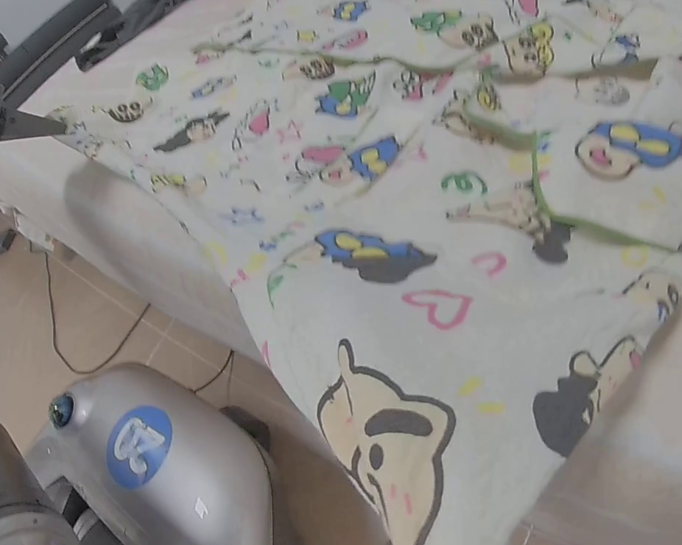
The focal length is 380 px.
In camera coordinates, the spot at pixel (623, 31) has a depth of two hundred thirteen millimetres.
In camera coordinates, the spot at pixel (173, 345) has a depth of seven hundred ninety-three millimetres.
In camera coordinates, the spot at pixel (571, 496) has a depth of one hundred forty-six millimetres.
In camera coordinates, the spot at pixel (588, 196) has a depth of one hundred forty-two millimetres.
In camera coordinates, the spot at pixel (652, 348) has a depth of one hundred twenty-three millimetres.
